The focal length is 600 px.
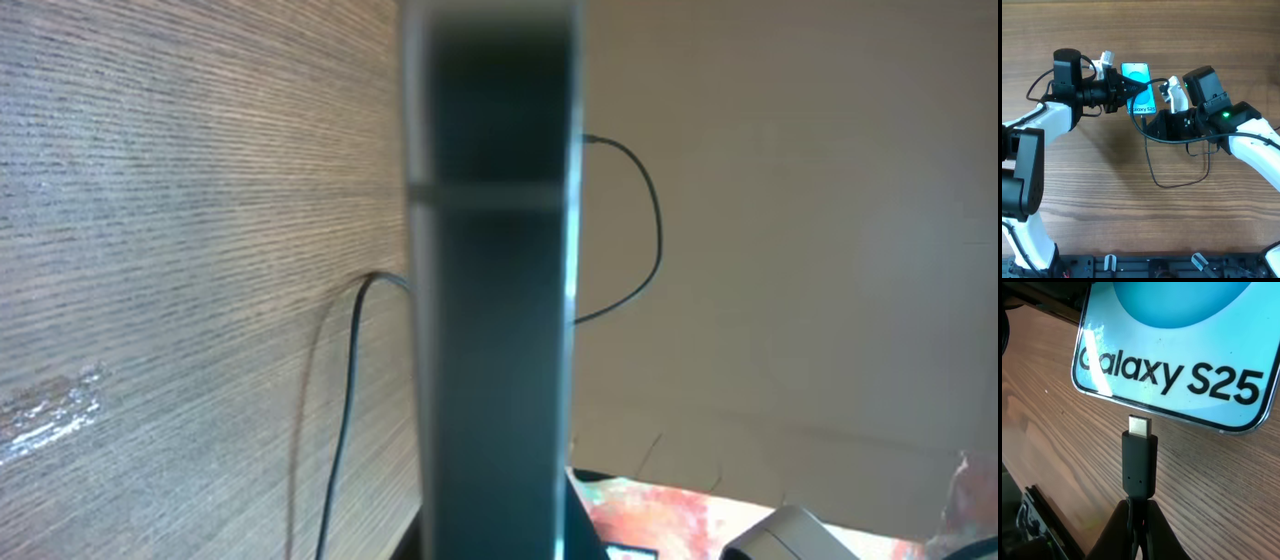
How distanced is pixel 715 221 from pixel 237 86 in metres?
0.716

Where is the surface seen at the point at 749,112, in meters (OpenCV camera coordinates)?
(0.329, -0.220, 0.775)

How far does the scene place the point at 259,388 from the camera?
246 mm

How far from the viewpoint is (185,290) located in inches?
7.61

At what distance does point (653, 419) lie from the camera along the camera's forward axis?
0.873 meters

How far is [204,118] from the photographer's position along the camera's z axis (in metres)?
0.188

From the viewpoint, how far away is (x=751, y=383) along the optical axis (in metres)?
0.832

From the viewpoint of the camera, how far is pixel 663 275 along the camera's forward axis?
0.832 metres

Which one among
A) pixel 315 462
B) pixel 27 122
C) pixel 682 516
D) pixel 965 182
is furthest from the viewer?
pixel 682 516

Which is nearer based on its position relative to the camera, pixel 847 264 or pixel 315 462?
pixel 315 462

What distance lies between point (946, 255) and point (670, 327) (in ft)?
1.181

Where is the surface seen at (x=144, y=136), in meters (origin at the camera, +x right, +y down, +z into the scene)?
(-0.099, -0.040, 0.167)

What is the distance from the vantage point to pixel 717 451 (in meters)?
0.862

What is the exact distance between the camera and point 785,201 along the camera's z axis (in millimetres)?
783

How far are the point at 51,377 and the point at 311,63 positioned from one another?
14.6 centimetres

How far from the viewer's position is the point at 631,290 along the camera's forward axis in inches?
33.38

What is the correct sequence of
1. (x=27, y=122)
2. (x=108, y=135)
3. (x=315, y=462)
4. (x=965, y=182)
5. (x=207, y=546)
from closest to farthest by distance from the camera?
(x=27, y=122) → (x=108, y=135) → (x=207, y=546) → (x=315, y=462) → (x=965, y=182)

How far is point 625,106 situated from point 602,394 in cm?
41.4

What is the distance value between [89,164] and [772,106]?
2.606 ft

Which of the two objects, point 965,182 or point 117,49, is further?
point 965,182

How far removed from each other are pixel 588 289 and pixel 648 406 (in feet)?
0.637

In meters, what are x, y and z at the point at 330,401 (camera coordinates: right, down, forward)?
(-0.088, 0.063, 0.311)
